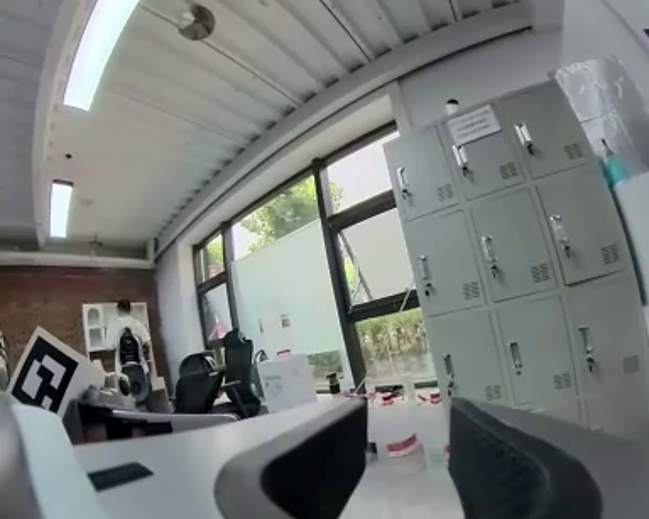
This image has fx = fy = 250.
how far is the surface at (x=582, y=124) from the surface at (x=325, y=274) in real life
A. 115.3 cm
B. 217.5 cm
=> B
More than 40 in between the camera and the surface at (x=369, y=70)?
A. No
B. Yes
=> B
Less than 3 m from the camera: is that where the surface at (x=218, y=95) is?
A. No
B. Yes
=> B
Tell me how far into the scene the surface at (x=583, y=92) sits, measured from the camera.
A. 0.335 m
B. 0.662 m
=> B
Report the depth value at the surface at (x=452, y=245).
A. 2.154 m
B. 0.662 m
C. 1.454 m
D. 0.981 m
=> D
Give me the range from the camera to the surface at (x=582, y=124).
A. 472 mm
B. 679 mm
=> B
